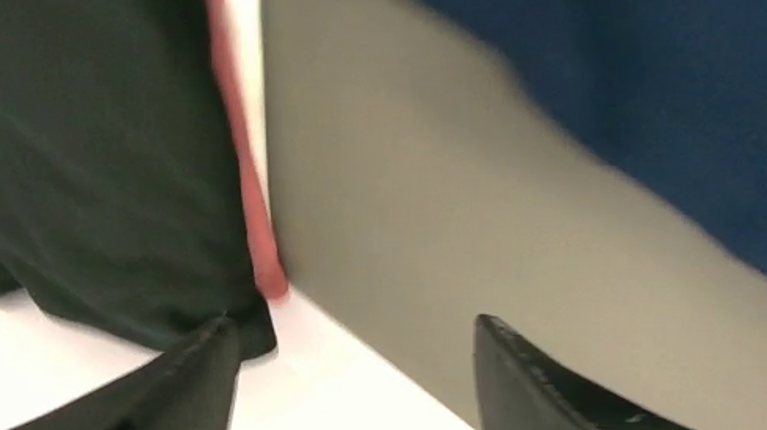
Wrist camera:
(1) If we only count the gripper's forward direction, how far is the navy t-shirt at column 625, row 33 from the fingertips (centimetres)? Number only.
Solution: 9.7
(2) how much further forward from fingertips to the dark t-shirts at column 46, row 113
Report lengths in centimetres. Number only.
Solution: 12.7
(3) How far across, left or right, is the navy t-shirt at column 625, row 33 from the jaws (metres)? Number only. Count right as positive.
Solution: 0.086
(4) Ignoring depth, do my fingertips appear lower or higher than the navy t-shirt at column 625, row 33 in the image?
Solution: lower
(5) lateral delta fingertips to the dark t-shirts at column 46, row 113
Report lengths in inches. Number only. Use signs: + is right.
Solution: -5.1
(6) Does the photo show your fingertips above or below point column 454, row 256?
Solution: below
